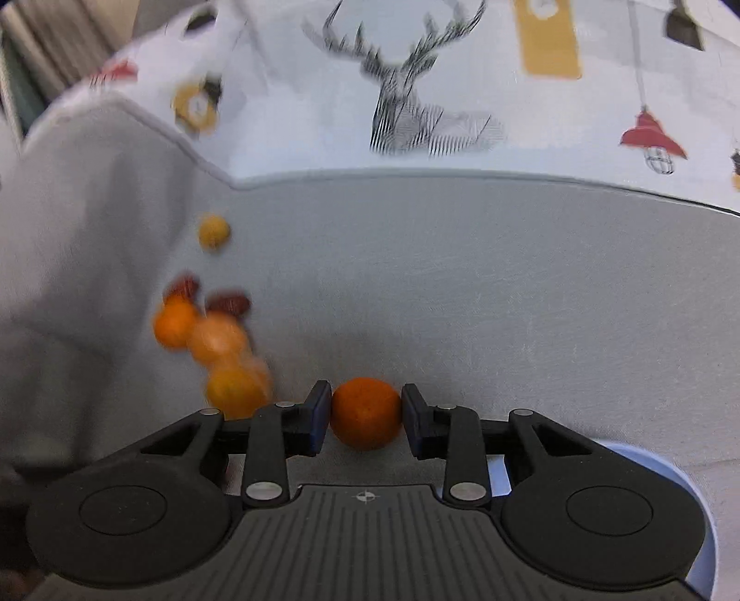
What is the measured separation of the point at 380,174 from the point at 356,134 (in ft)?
0.22

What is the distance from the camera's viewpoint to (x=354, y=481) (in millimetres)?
165

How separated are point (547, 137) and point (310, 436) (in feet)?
0.99

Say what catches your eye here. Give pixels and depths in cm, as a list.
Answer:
- small deep-orange citrus (366, 413): 13.0 cm

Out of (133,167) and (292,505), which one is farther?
(133,167)

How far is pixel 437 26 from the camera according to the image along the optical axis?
0.839 feet

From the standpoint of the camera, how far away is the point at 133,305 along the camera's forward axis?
0.25 m

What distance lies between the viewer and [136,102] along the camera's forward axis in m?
0.21

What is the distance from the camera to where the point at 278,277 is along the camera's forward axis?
0.24 metres

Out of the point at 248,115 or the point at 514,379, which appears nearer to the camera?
the point at 514,379

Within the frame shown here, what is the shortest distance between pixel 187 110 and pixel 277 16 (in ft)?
0.52

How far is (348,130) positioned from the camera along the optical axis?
30.9 cm

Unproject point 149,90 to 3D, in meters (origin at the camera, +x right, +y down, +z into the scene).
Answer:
(-0.200, -0.202, 0.225)

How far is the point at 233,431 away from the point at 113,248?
0.763 feet

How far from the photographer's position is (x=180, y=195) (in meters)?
0.28

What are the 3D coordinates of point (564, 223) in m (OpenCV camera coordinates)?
(0.139, -0.060, 0.210)

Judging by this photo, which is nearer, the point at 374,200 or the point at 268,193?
the point at 374,200

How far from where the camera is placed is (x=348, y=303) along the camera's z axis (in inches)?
8.65
